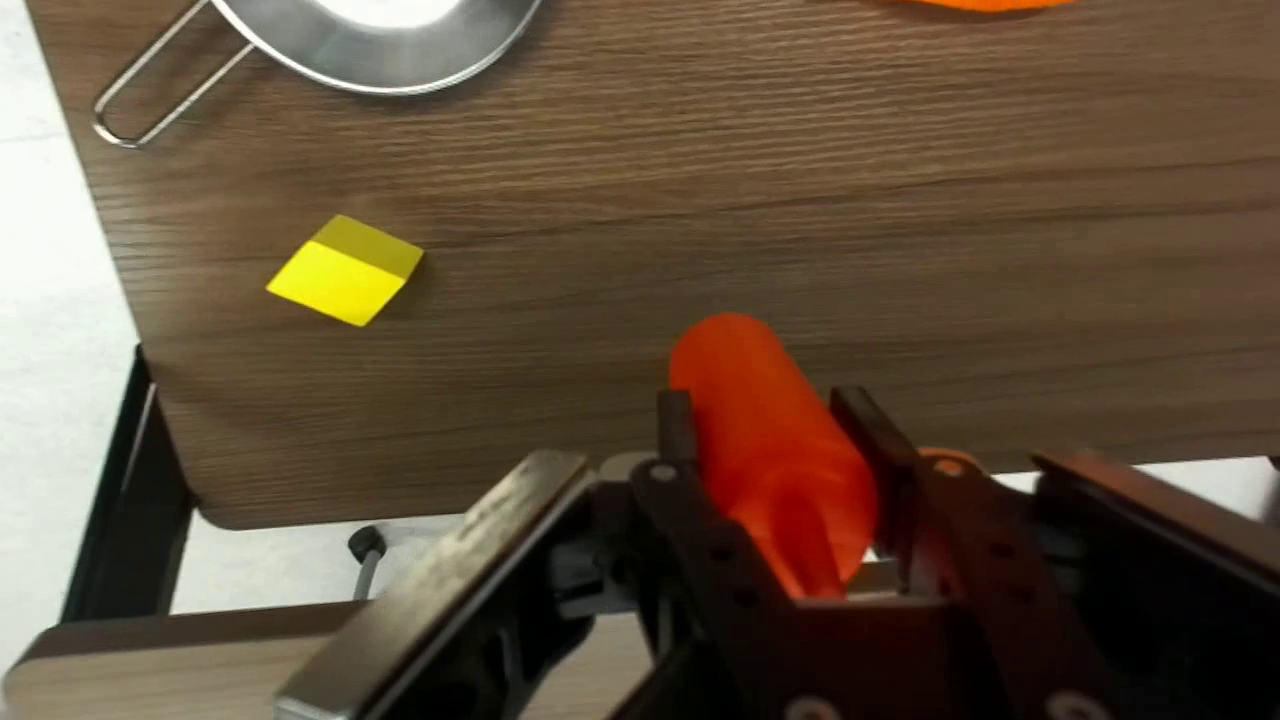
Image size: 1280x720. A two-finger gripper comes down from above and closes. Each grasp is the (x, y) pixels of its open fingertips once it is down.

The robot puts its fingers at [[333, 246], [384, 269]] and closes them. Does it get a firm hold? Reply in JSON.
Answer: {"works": false, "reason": "too_narrow"}

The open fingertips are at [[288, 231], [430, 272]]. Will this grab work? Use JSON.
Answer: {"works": true}

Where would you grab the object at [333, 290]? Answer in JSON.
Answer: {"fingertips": [[333, 323], [382, 197]]}

